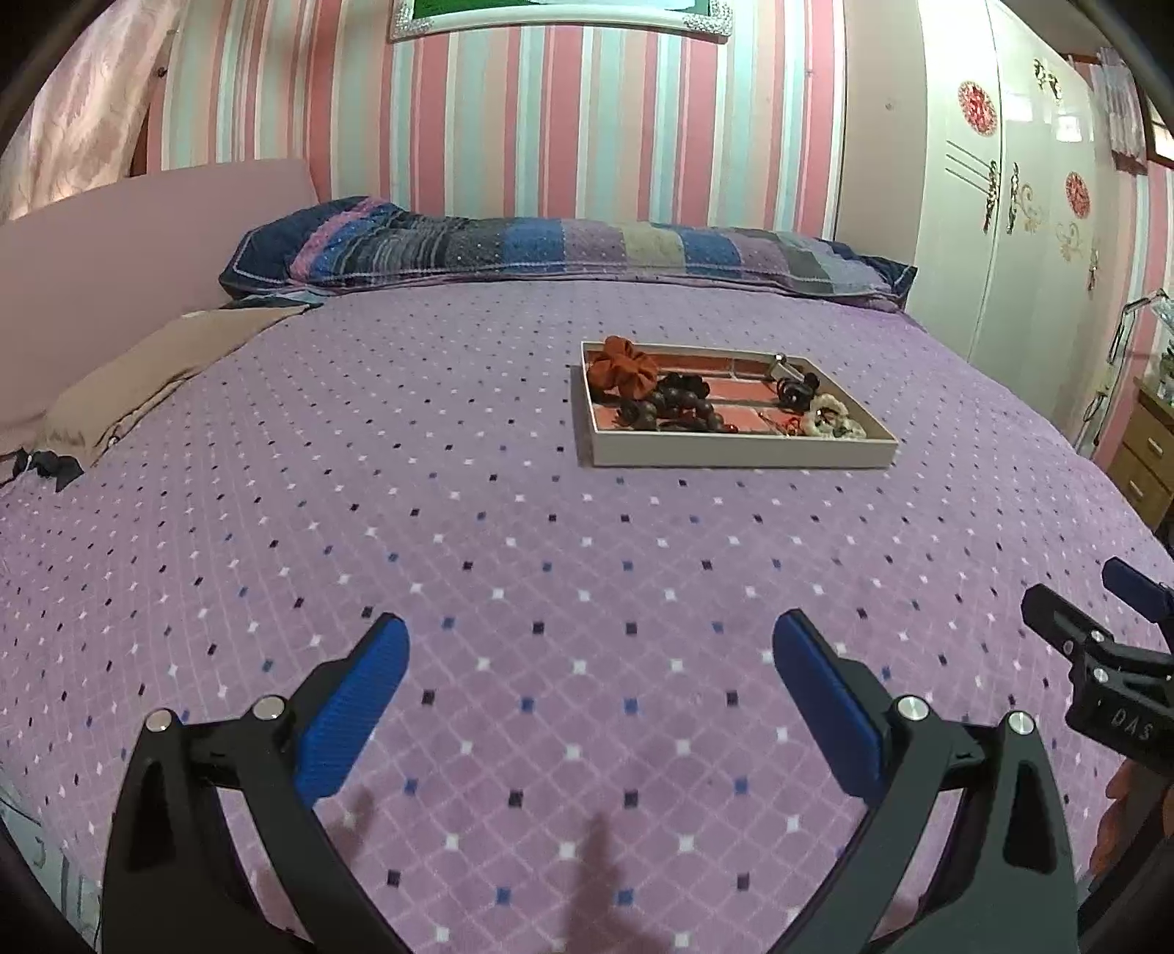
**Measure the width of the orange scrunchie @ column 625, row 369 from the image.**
Just about 3.0 inches.

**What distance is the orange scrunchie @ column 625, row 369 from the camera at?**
I'd say 18.4 inches.

